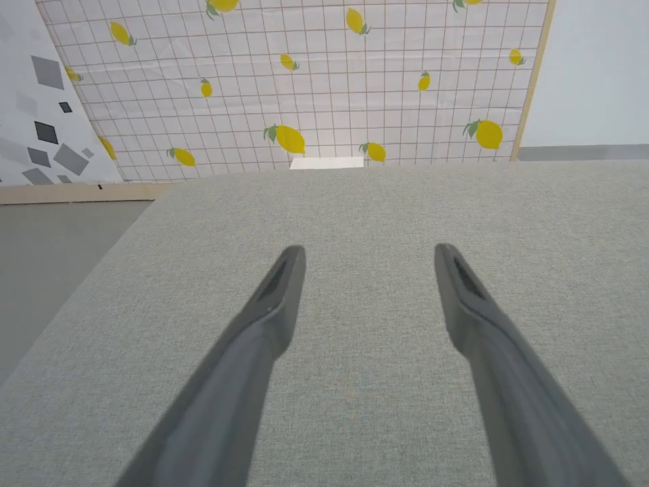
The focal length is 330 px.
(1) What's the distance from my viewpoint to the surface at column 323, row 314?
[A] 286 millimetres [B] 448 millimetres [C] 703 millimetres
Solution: [A] 286 millimetres
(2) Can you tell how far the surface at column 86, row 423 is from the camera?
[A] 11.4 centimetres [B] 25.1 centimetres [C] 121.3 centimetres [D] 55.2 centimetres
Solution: [B] 25.1 centimetres
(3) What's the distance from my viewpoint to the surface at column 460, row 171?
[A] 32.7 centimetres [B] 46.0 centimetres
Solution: [B] 46.0 centimetres
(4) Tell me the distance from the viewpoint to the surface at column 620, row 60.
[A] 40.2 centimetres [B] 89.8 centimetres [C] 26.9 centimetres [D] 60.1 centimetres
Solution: [B] 89.8 centimetres
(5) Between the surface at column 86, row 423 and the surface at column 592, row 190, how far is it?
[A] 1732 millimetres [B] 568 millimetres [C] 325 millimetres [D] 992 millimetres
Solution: [B] 568 millimetres
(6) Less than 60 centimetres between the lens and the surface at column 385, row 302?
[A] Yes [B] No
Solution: [A] Yes
